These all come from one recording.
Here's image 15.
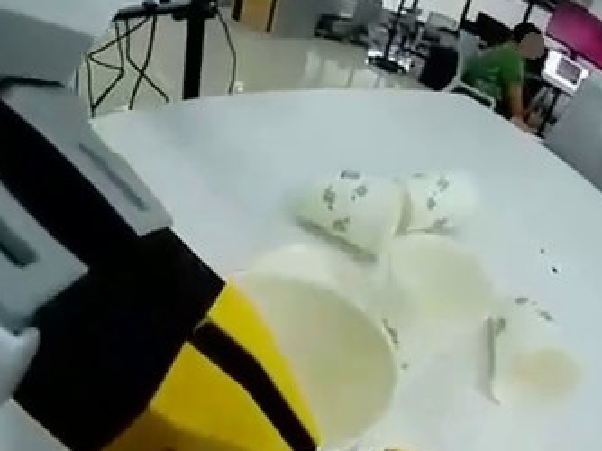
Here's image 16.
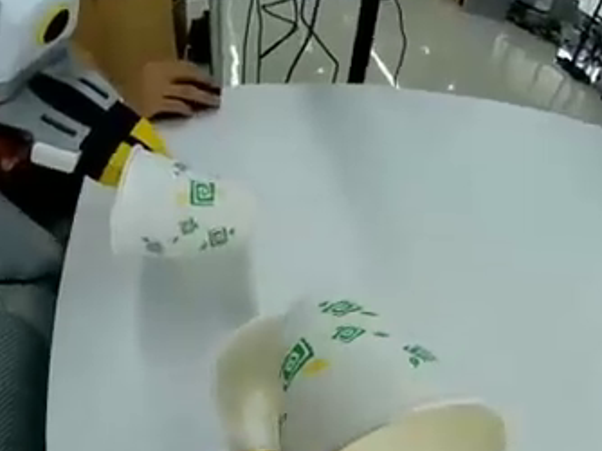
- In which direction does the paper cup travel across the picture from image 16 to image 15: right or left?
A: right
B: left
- A
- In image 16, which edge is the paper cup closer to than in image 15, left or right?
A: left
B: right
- A
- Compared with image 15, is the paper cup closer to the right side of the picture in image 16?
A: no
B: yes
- A
